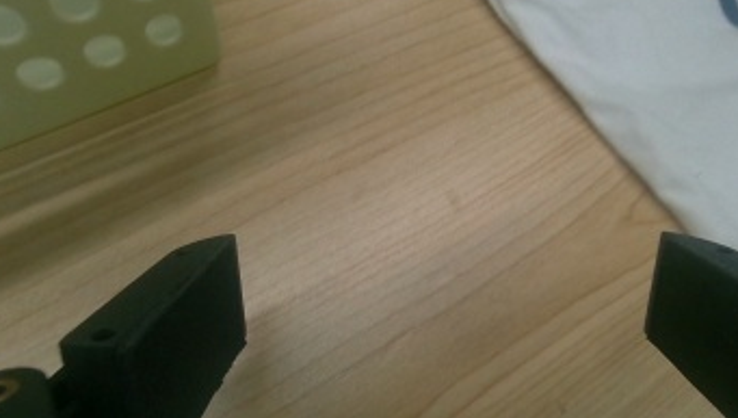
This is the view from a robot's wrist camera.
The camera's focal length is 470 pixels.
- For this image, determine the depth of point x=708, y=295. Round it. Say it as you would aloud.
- Seven centimetres.
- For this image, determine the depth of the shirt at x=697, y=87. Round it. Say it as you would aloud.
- Seventeen centimetres.
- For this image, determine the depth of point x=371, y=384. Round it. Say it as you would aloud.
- Twelve centimetres.
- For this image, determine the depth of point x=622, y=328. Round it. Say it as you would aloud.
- Thirteen centimetres.
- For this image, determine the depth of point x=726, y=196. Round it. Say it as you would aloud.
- Fifteen centimetres.
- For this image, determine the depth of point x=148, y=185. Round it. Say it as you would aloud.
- Thirteen centimetres.
